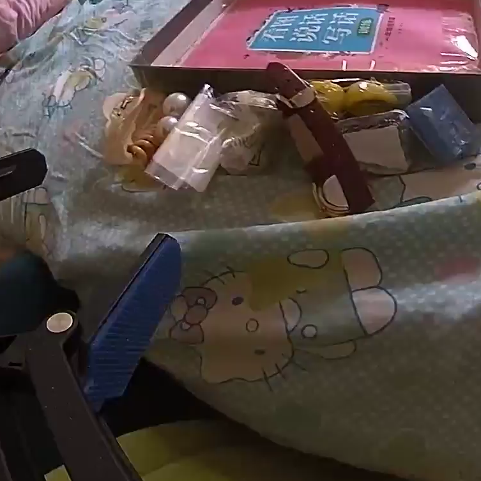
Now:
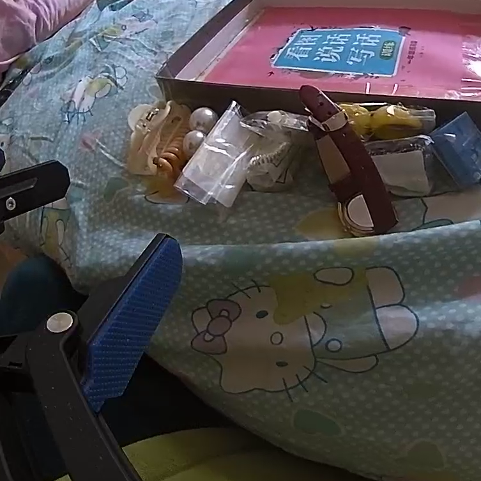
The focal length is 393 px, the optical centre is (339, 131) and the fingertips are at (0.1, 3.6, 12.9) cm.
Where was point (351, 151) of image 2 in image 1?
[320, 128]
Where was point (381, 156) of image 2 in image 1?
[354, 133]
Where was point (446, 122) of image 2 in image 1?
[421, 95]
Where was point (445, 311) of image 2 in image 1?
[424, 293]
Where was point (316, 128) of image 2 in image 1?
[284, 106]
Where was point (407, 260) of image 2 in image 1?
[383, 240]
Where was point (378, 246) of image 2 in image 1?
[352, 227]
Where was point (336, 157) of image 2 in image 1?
[306, 135]
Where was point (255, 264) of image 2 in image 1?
[226, 249]
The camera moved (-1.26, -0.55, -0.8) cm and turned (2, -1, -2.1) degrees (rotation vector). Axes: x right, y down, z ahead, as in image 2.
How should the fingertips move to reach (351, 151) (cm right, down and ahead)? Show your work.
Same point in image 1: (320, 128)
Lens distortion: small
With the camera's turn undone = (320, 128) rotated by (-2, 1, 2.1) degrees = (327, 141)
Parallax in x = 327 - 351 = -24 px
Pixels from centre = 327 - 339 = -12 px
Depth = (focal length * move right - pixels from centre * move ahead) / parallax = (393 * (-1.26) - (-12) * (-0.8)) / (-24) = (-495.18 - 9.6) / (-24) = -504.78 / (-24) = 21.0 cm
Right of the camera = (x - centre x) * depth / focal length = (351 - 339) * 21.0 / 393 = 0.6 cm
Down from the camera = (y - centre y) * depth / focal length = (151 - 131) * 21.0 / 393 = 1.1 cm
Offset = (right, down, depth) - fingertips = (0.6, 1.1, 21.0) - (0.1, 3.6, 12.9) = (0.5, -2.5, 8.1) cm
Between the fingers? no
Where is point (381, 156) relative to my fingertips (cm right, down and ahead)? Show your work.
Same point in image 1: (354, 133)
Lens distortion: small
With the camera's turn undone = (354, 133) rotated by (-2, 1, 2.1) degrees = (361, 147)
Parallax in x = 361 - 381 = -20 px
Pixels from centre = 361 - 339 = 22 px
Depth = (focal length * move right - pixels from centre * move ahead) / parallax = (393 * (-1.26) - 22 * (-0.8)) / (-20) = (-495.18 - (-17.6)) / (-20) = -477.58 / (-20) = 23.9 cm
Right of the camera = (x - centre x) * depth / focal length = (381 - 339) * 23.9 / 393 = 2.6 cm
Down from the camera = (y - centre y) * depth / focal length = (156 - 131) * 23.9 / 393 = 1.5 cm
Offset = (right, down, depth) - fingertips = (2.6, 1.5, 23.9) - (0.1, 3.6, 12.9) = (2.5, -2.1, 11.0) cm
Between the fingers? no
